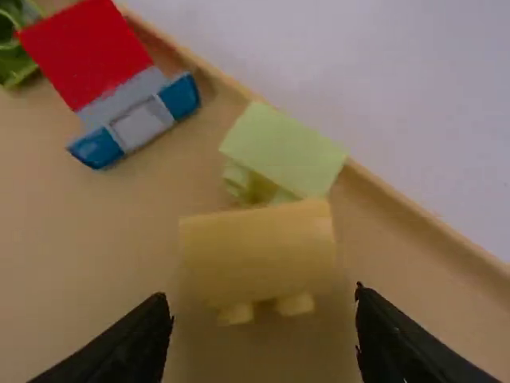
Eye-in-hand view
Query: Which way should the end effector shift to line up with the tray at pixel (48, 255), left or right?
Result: I'd say left.
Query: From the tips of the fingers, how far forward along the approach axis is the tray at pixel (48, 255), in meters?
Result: Close to 0.018 m.
